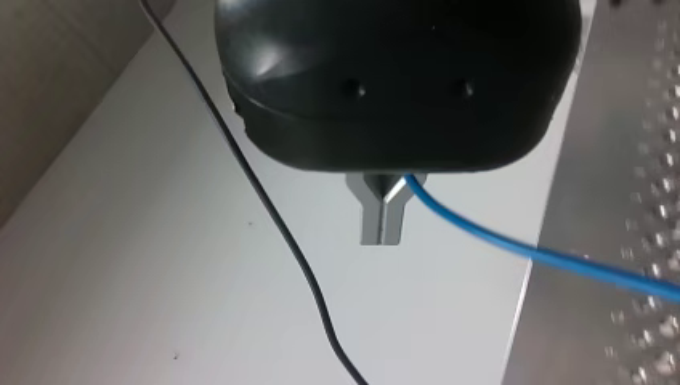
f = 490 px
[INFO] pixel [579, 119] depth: 34.5 cm
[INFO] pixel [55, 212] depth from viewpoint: 182.6 cm
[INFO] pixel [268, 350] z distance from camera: 109.7 cm
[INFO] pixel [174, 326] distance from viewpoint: 126.4 cm
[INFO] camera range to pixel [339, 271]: 113.1 cm
